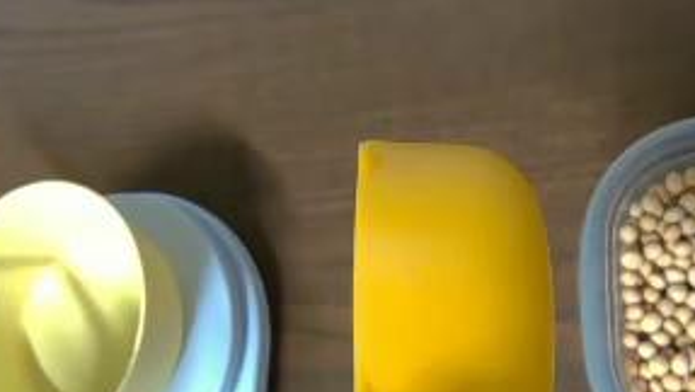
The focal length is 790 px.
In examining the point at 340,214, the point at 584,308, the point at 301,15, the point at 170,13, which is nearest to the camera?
the point at 584,308

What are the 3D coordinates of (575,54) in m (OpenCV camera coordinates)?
(0.101, -0.062, 0.358)

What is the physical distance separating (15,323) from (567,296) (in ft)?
0.842

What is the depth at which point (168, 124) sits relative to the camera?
1.430ft

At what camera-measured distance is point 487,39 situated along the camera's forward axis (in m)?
0.377

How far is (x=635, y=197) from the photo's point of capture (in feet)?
0.873

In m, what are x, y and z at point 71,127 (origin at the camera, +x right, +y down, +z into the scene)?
(-0.161, -0.040, 0.463)

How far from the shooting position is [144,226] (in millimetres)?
366

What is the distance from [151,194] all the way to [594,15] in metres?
0.223

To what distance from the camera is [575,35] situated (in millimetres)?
361

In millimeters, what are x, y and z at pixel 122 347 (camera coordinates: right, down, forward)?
(-102, 69, 352)

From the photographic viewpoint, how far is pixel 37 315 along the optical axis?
374 millimetres

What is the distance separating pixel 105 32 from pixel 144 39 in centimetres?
3.1

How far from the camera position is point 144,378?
1.016 feet

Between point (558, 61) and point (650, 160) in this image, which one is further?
point (558, 61)

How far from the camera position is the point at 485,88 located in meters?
0.369

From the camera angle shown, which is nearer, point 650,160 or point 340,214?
point 650,160

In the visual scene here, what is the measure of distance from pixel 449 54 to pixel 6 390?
260 mm

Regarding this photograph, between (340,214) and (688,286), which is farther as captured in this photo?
(340,214)

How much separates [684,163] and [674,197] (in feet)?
0.039

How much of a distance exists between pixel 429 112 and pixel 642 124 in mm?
95

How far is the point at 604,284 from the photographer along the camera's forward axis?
251mm

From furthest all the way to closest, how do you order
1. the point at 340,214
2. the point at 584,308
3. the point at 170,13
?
1. the point at 170,13
2. the point at 340,214
3. the point at 584,308
